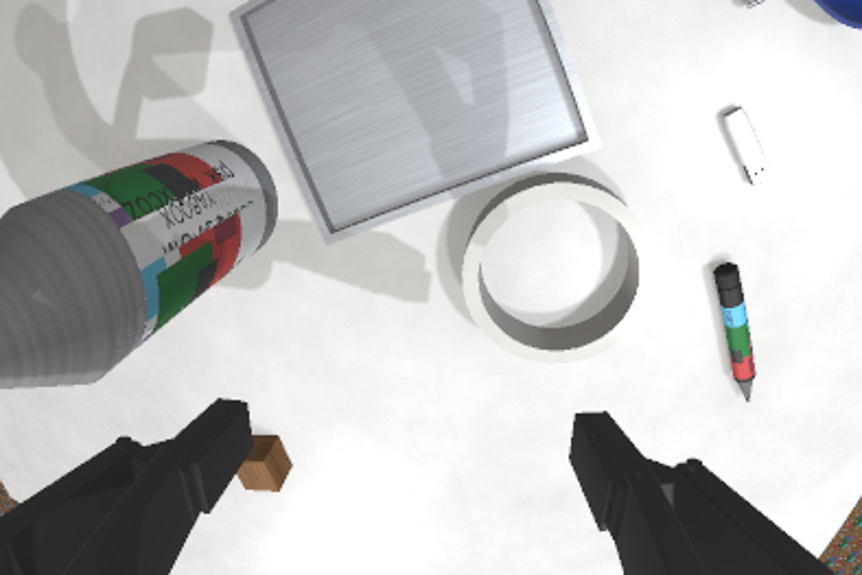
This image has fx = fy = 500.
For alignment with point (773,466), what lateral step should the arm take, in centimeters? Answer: Right 25cm.
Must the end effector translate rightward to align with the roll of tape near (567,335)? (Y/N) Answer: Y.
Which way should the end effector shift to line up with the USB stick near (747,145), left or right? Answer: Right.
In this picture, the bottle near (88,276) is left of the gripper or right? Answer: Left.
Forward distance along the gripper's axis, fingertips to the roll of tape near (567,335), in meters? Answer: 0.10m.
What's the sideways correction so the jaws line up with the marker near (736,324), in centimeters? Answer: Right 17cm.
